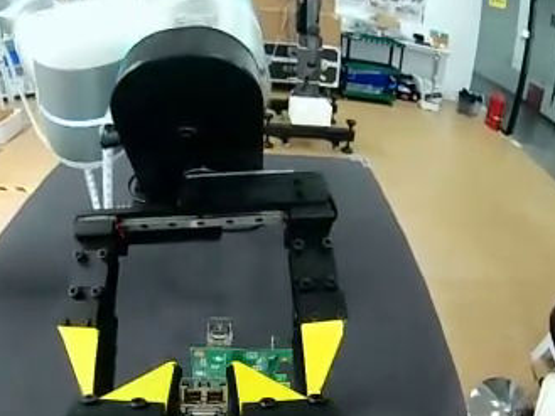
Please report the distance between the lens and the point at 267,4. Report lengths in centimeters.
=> That's 305.0 cm.
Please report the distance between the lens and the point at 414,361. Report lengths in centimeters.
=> That's 36.2 cm.
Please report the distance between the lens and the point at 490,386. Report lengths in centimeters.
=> That's 106.7 cm.
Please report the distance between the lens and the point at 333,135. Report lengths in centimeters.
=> That's 235.5 cm.
